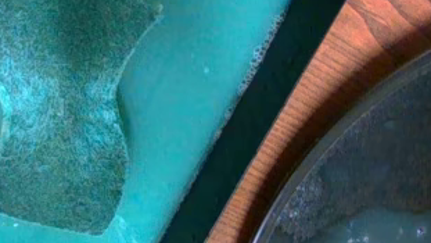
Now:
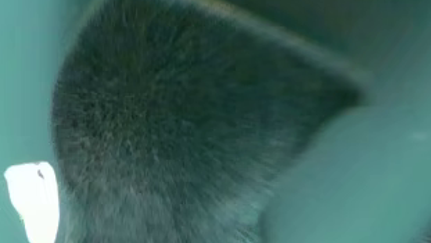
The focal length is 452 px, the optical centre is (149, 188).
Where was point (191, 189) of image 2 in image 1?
[69, 72]
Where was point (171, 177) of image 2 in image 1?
[56, 66]
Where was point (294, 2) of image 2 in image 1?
out of view
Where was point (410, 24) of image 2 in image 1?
out of view
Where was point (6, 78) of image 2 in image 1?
out of view
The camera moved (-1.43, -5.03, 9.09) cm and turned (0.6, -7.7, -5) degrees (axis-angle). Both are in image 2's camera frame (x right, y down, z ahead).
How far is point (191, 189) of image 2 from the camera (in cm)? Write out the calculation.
Match in image 1: (69, 72)
Lens distortion: small
Without the rotation = (69, 72) rotated by (-0.6, 7.7, 5) degrees = (141, 75)
Disparity in y = 75 − 189 = -114 px
Pixels from centre = 75 − 188 = -113 px
Depth = (focal length × move down − pixels from centre × move ahead) ÷ disparity = (452 × (-5.03) − (-113) × 9.09) ÷ (-114) = (-2273.56 − (-1027.17)) ÷ (-114) = -1246.39 ÷ (-114) = 10.9 cm
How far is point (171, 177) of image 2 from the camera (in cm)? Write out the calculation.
Match in image 1: (56, 66)
Lens distortion: small
Without the rotation = (56, 66) rotated by (-0.6, 7.7, 5) degrees = (129, 68)
Disparity in y = 68 − 177 = -109 px
Pixels from centre = 68 − 188 = -120 px
Depth = (focal length × move down − pixels from centre × move ahead) ÷ disparity = (452 × (-5.03) − (-120) × 9.09) ÷ (-109) = (-2273.56 − (-1090.8)) ÷ (-109) = -1182.76 ÷ (-109) = 10.9 cm
